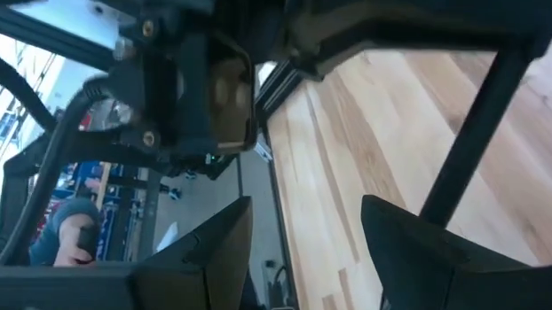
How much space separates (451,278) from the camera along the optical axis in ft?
0.191

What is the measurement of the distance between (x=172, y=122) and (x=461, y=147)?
98mm

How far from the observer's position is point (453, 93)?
1.081ft

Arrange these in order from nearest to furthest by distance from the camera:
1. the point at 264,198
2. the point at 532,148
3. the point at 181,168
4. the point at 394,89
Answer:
the point at 532,148 < the point at 394,89 < the point at 264,198 < the point at 181,168

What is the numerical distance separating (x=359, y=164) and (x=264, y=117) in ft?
1.036

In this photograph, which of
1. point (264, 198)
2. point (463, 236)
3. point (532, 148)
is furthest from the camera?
point (264, 198)

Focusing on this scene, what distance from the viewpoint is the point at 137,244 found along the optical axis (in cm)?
336.5

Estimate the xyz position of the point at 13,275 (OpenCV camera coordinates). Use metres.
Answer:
(-0.033, 0.015, 0.036)

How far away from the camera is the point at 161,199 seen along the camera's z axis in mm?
3593

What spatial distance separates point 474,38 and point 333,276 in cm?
38.1

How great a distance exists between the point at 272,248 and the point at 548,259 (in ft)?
1.293

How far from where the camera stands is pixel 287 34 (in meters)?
0.100

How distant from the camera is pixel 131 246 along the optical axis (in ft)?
10.990

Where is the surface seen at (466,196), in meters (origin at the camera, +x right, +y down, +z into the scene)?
(0.196, 0.043, 0.292)

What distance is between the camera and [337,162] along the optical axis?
0.459 m

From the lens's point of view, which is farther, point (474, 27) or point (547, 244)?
point (547, 244)

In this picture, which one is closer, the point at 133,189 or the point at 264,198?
the point at 264,198

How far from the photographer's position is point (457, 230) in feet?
0.952

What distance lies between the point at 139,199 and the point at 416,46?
3.958m

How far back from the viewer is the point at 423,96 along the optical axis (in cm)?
36.0

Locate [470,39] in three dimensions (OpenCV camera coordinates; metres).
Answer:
(0.065, -0.038, 0.094)

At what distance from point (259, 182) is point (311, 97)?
0.219 meters

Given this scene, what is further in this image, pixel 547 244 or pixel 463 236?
pixel 463 236
